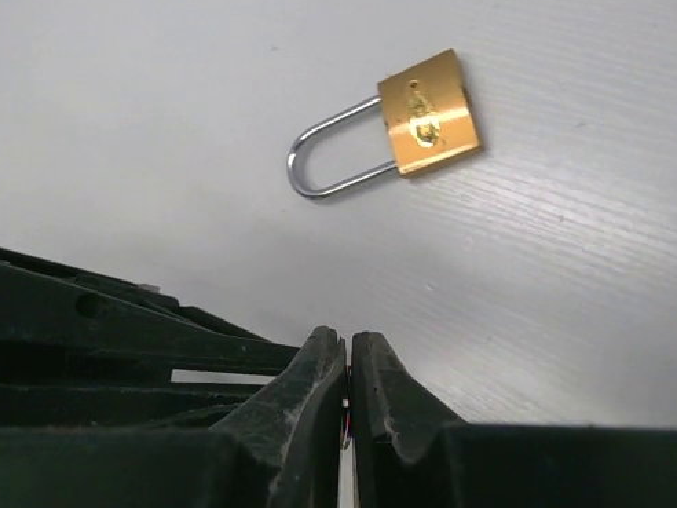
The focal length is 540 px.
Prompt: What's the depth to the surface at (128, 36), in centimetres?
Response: about 42.8 centimetres

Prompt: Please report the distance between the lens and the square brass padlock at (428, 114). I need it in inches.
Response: about 11.1 inches

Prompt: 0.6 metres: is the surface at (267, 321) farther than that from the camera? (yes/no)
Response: no

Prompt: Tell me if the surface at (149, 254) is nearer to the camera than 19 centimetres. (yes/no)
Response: no

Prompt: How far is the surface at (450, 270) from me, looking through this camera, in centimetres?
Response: about 28.3 centimetres

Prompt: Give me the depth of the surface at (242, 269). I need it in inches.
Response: about 13.8 inches

